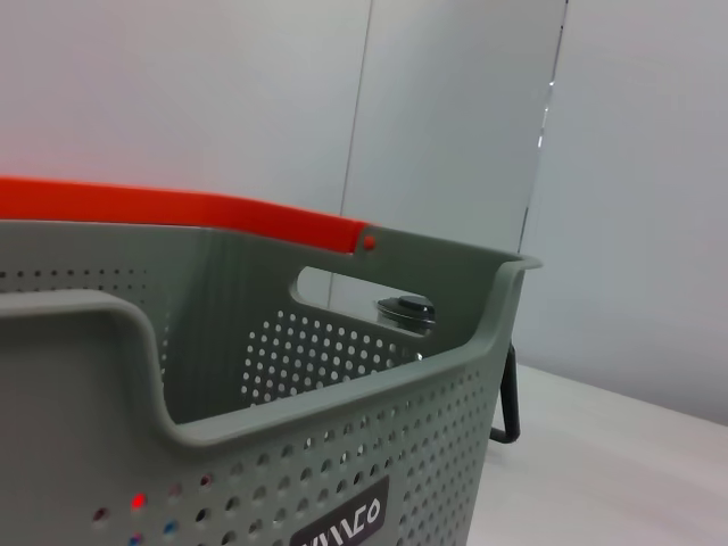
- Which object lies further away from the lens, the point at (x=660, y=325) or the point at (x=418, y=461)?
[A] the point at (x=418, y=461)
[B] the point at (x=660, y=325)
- [B] the point at (x=660, y=325)
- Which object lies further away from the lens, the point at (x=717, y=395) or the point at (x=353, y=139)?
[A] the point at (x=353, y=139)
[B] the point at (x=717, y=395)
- [B] the point at (x=717, y=395)
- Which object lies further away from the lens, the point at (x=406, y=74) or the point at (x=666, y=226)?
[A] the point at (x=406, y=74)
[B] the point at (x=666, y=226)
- [B] the point at (x=666, y=226)
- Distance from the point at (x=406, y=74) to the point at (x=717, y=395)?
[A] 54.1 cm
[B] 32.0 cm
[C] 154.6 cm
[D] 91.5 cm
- [A] 54.1 cm
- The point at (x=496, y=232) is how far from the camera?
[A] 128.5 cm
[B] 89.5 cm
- [B] 89.5 cm
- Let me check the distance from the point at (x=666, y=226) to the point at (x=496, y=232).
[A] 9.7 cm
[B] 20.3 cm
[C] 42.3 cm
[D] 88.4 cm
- [B] 20.3 cm
